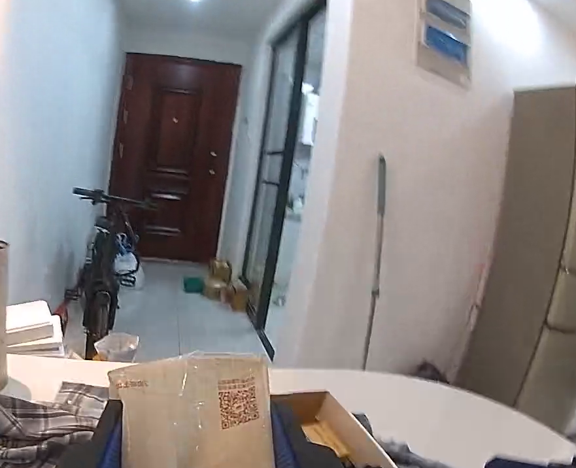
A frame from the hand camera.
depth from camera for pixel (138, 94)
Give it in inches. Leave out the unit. 150.1
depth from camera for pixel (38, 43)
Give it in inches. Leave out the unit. 53.3
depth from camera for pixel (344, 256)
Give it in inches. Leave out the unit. 64.9
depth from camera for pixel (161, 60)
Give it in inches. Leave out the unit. 150.6
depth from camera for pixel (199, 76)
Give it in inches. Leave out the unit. 156.3
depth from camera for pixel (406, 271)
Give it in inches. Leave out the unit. 68.8
